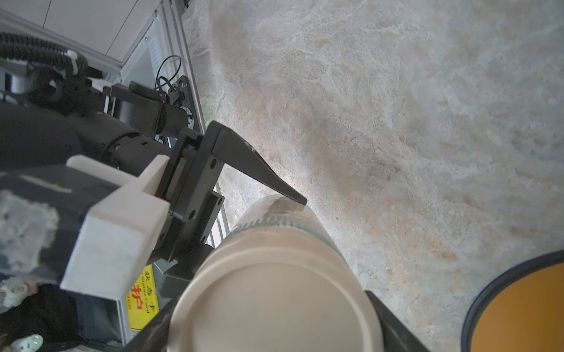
> Now find how far pixel (298, 261) is from pixel (347, 305). [cm] Number only.
2.3
> depth of pixel (479, 178)
[cm] Number only.
21.0
> Pixel (322, 206) or pixel (241, 37), which one's closer?
pixel (322, 206)
> Tell me the distance from the viewpoint to pixel (298, 261). [cm] Number only.
6.5
> depth from camera for pixel (148, 118)
[cm] Number only.
35.7
> Who's farther from the camera here, pixel (347, 305) or pixel (466, 68)?
pixel (466, 68)
